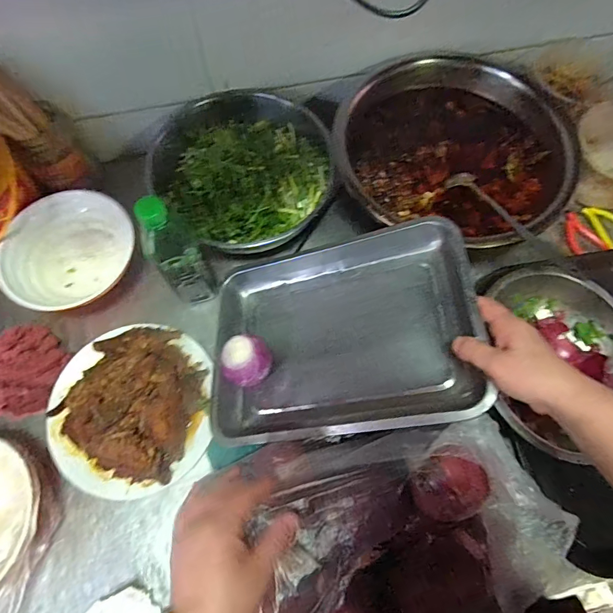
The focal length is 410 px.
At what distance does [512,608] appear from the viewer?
381 mm

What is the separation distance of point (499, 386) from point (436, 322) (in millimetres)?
117

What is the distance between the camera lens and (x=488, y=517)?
405 mm

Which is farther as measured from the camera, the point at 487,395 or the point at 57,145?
the point at 57,145

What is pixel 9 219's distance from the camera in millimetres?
563

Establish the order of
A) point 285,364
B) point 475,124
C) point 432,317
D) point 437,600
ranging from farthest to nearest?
1. point 475,124
2. point 285,364
3. point 432,317
4. point 437,600

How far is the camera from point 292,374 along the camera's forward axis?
0.560m

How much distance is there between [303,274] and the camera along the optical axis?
609 mm

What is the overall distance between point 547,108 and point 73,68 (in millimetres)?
695

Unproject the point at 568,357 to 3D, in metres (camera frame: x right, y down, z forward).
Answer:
(0.342, 0.067, 0.534)

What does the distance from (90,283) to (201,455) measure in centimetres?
30.1

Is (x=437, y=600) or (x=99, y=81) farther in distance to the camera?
(x=99, y=81)

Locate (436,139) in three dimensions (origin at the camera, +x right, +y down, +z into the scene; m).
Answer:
(0.210, -0.270, 0.659)

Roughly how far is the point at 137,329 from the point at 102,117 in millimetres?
340

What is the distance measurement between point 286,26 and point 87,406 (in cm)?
60.8

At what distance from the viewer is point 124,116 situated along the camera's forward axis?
64.9cm

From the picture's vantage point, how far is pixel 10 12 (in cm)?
52.3

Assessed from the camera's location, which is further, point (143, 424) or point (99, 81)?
point (99, 81)

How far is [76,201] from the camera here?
62.8 cm

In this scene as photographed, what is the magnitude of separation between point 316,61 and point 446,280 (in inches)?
16.25

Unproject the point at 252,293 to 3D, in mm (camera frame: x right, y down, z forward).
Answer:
(-82, -19, 617)

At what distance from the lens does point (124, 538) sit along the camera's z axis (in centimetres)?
51.5

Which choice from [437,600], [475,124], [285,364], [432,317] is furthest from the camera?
[475,124]
